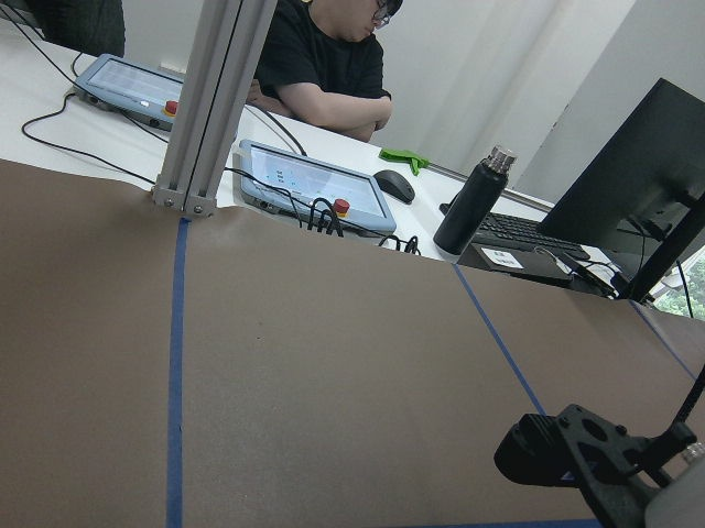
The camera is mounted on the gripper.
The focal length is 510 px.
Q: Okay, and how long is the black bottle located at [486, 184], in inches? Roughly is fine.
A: 9 inches
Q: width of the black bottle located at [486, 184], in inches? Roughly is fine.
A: 3 inches
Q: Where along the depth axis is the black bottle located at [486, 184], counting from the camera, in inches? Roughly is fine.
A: 38 inches
